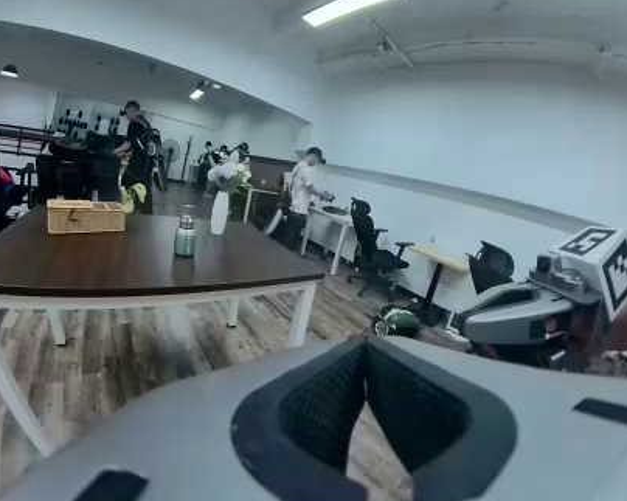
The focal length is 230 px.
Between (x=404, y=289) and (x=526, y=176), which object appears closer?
(x=526, y=176)

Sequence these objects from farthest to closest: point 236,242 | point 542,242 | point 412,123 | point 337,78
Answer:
point 337,78, point 412,123, point 542,242, point 236,242

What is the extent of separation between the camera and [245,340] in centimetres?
164.7

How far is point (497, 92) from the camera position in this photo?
1.771m

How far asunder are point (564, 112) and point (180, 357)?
3.897 metres

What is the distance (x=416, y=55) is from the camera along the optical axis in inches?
89.36

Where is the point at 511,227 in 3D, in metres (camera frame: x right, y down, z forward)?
(2.072, -0.195, 1.923)

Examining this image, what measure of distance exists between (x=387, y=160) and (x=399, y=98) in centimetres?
94.9

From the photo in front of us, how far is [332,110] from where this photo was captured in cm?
367.2

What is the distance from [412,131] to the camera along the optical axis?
2.632 metres

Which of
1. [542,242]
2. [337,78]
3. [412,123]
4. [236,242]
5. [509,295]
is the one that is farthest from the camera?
[337,78]

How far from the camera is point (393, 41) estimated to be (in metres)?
2.046

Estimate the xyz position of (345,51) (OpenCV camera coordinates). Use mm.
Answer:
(376, -3145, 2924)

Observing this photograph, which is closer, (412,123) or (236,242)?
(236,242)

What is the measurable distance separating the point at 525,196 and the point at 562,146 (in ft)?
2.217

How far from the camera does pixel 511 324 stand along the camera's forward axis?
0.454ft

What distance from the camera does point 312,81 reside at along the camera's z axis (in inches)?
138.54

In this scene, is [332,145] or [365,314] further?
[332,145]

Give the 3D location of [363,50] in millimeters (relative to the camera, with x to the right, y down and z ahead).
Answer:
(620, -2925, 2639)

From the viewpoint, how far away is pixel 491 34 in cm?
139.8

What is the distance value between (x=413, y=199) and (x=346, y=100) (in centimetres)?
214.0

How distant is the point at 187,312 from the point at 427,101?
3.494 meters

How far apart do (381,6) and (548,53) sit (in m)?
2.027
